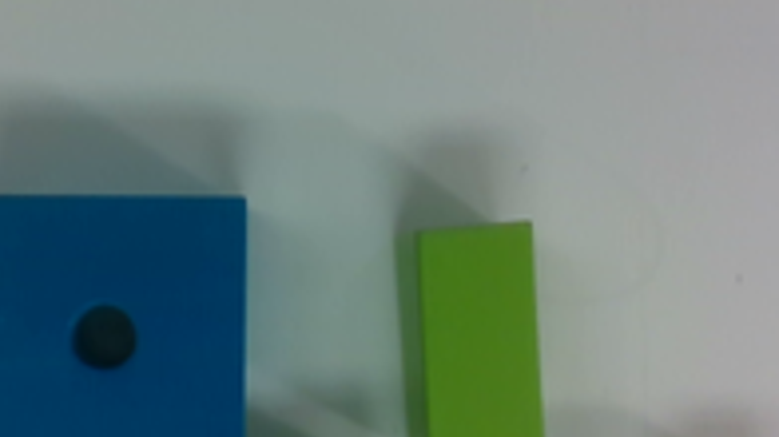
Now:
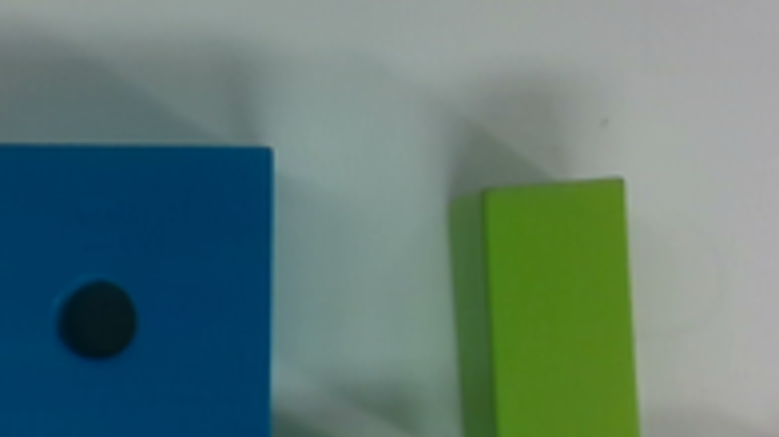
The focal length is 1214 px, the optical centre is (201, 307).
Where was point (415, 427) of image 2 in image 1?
[367, 421]
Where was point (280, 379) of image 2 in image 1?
[254, 384]
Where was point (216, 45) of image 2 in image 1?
[202, 106]
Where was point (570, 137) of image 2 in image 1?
[496, 180]
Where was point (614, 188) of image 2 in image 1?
[523, 230]
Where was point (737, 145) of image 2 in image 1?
[635, 187]
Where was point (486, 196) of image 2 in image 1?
[420, 236]
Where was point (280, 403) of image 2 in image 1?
[254, 402]
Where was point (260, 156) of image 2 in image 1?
[236, 205]
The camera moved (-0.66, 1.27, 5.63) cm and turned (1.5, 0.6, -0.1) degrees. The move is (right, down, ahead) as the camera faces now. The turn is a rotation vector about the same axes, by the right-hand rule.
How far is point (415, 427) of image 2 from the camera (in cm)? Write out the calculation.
Same point in image 1: (367, 421)
Lens distortion: small
With the camera's turn undone = (367, 421) rotated by (-1.5, -0.6, 0.1) degrees = (354, 453)
Shift in x = 354 - 415 = -61 px
Pixels from centre = 354 - 201 = 153 px
Depth = (focal length * move right - pixels from centre * move ahead) / shift = (1214 * (-0.66) - 153 * 5.63) / (-61) = (-801.24 - 861.39) / (-61) = -1662.63 / (-61) = 27.3 cm
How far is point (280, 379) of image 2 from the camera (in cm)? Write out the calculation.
Same point in image 1: (254, 384)
Lens distortion: small
With the camera's turn undone = (254, 384) rotated by (-1.5, -0.6, 0.1) degrees = (241, 416)
Shift in x = 241 - 280 = -39 px
Pixels from centre = 241 - 201 = 40 px
Depth = (focal length * move right - pixels from centre * move ahead) / shift = (1214 * (-0.66) - 40 * 5.63) / (-39) = (-801.24 - 225.2) / (-39) = -1026.44 / (-39) = 26.3 cm
